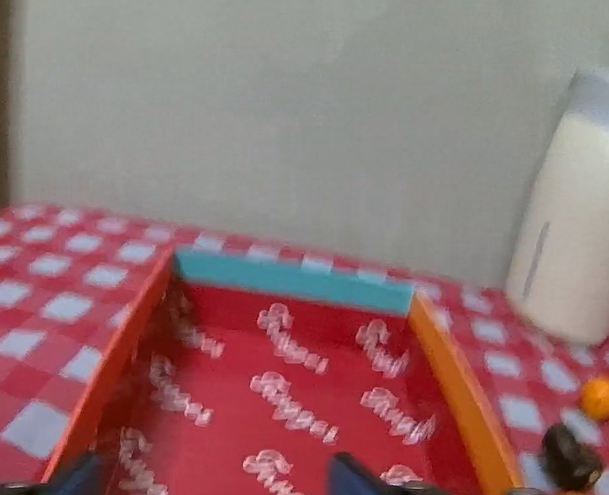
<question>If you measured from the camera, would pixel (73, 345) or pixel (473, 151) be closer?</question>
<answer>pixel (73, 345)</answer>
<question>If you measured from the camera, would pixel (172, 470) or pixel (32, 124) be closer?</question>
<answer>pixel (172, 470)</answer>
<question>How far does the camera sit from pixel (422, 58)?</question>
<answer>approx. 51.3cm</answer>
